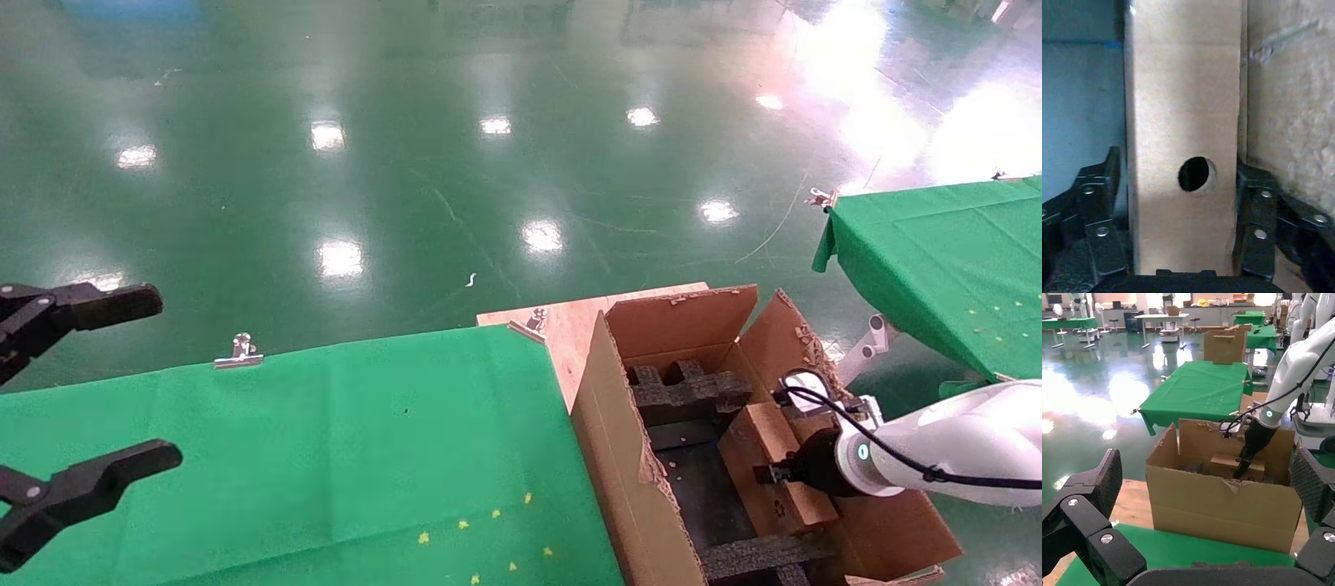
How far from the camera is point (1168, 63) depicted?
0.378 feet

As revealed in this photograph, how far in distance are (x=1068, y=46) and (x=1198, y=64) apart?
0.528 ft

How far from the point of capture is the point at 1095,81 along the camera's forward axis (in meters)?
0.24

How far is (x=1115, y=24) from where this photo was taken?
0.23 metres

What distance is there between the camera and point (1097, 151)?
0.815 feet

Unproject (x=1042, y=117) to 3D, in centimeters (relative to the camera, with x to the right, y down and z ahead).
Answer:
(-13.2, -2.7, 22.8)

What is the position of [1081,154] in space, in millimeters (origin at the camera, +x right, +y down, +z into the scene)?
(-102, 8, 244)

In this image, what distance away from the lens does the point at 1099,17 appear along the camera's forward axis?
0.22m

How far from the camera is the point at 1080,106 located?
23.7 centimetres

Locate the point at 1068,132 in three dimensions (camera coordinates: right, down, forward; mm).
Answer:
(-111, -13, 237)

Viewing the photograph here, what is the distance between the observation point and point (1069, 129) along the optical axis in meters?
0.24

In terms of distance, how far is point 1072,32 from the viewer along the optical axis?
0.21 meters

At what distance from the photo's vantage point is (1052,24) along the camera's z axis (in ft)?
0.68
